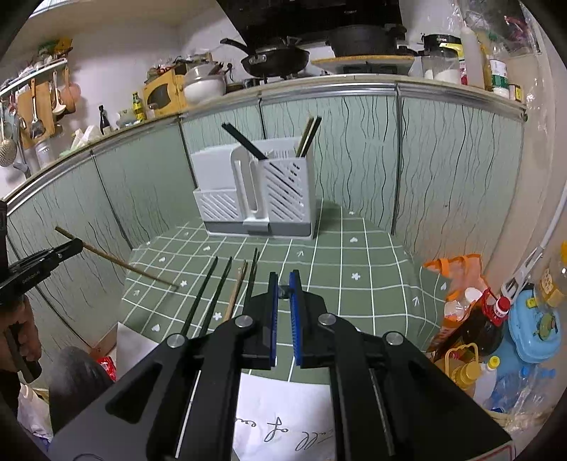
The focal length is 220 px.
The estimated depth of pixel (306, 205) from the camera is 15.0 in.
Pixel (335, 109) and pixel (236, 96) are 14.4 in apart.
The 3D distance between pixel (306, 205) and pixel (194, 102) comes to 29.8 in.
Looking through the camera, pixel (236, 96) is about 26.8 in away.
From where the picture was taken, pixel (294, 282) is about 4.3 in away.
